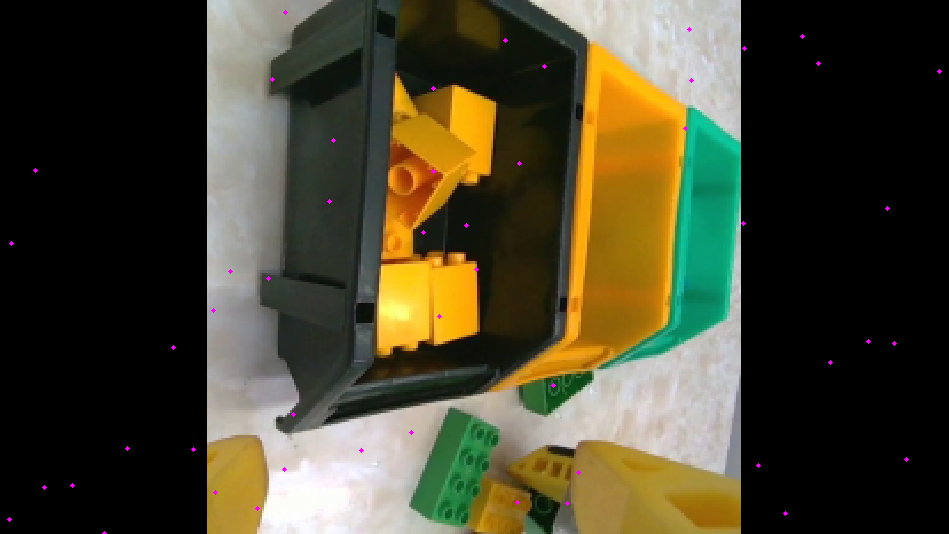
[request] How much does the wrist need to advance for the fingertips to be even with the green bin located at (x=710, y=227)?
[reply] Roughly 30.1 cm.
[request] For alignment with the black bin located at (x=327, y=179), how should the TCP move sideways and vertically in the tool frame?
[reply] Translate 3.4 cm left and 3.2 cm up.
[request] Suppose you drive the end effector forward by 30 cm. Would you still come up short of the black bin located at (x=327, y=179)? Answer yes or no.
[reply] no
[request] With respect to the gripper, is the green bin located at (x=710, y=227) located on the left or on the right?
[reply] My answer: right.
